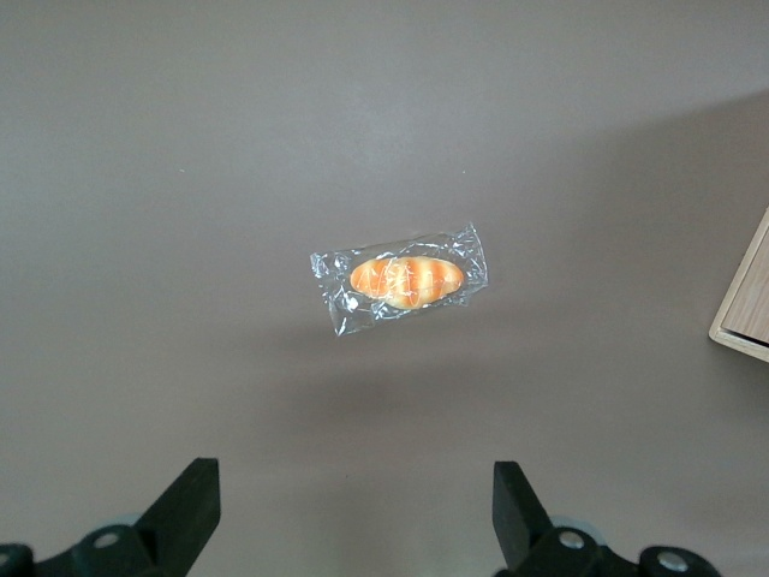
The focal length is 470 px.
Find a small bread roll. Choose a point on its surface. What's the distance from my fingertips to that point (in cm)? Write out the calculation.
Where the fingertips would meet: at (353, 444), depth ~ 16.3 cm
Small bread roll: at (407, 277), depth ~ 53.6 cm
Ahead = object depth - fingertip depth = 53.6 - 16.3 = 37.3 cm
Right of the fingertips ~ 3.5 cm
Down from the fingertips ~ -7.3 cm
Distance = sqrt(ahead**2 + right**2 + down**2) = sqrt(37.3**2 + 3.5**2 + (-7.3)**2) = 38.2 cm
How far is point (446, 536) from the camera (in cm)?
61.6
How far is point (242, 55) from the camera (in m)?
0.519
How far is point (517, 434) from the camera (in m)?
0.595
